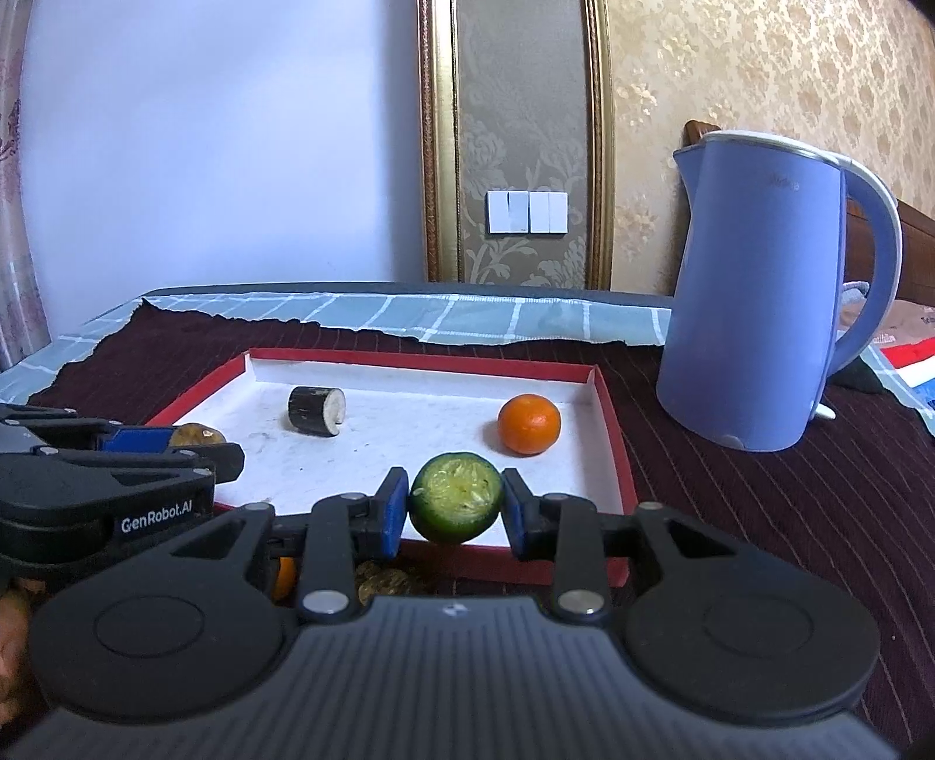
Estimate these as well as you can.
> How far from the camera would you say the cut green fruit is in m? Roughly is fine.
0.13 m
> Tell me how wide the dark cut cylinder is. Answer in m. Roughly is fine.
0.04 m
